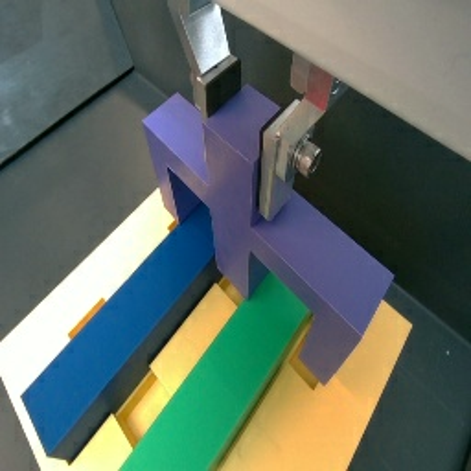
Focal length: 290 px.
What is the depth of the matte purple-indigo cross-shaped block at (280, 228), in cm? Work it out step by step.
Physical size ≈ 15.5 cm
Edge pixels: (172, 98), (365, 330)
Size in pixels = √((365 - 172)² + (330 - 98)²) = 302 px
Depth = focal length · physical size / size in pixels = 290 · 15.5 / 302 = 14.9 cm
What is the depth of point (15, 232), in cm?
33.5
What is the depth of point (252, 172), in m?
0.121
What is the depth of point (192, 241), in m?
0.223
